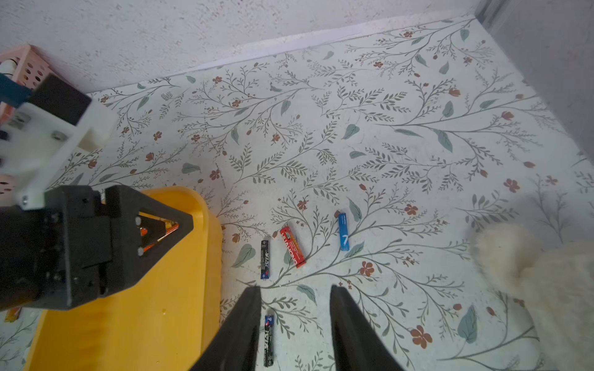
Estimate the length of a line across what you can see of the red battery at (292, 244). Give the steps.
True span ≈ 4.6 cm
Opposite edges: (284, 227), (301, 264)
Span in the image = √((301 − 284)² + (264 − 227)²) = 41 px
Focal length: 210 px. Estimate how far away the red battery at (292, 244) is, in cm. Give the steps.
Depth = focal length × true span / span in the image = 210 × 4.6 / 41 = 23.6 cm
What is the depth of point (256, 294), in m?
0.09
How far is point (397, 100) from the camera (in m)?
0.33
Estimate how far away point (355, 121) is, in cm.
32.7
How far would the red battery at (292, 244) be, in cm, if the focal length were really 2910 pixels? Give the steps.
Depth = focal length × true span / span in the image = 2910 × 4.6 / 41 = 326.5 cm
